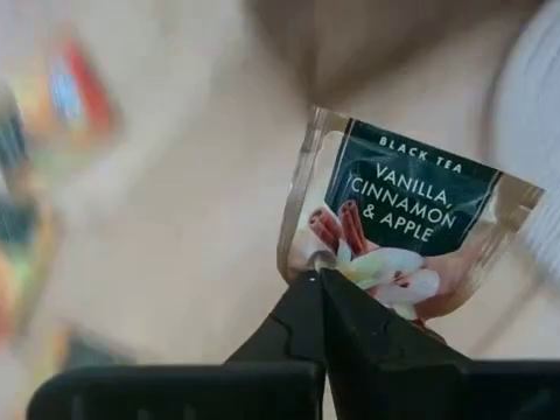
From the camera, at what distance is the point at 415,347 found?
0.062 metres

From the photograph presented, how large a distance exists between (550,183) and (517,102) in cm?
4.1

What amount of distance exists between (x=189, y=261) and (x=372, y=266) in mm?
113

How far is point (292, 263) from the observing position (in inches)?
4.39

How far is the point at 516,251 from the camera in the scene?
0.172 m

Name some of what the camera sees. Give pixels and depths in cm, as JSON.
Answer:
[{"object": "tea sachet", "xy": [408, 212], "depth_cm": 9.8}]

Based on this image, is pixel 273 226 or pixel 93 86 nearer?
pixel 273 226

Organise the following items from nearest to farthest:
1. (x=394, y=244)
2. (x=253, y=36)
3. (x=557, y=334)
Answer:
(x=394, y=244)
(x=557, y=334)
(x=253, y=36)

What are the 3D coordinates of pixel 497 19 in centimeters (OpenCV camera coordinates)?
(10.8, -9.5, 18.7)

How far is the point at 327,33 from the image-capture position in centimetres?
19.7

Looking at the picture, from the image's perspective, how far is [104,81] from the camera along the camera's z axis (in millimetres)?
208

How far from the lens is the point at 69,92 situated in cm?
21.0

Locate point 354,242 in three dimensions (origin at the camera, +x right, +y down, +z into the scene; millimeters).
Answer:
(20, 9, 104)

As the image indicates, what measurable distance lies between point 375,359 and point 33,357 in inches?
7.92

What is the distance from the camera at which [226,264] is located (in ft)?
0.616

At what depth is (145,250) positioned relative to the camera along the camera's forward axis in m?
0.193

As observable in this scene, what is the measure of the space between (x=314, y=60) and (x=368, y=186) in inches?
4.70

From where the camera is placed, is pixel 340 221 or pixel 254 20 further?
pixel 254 20
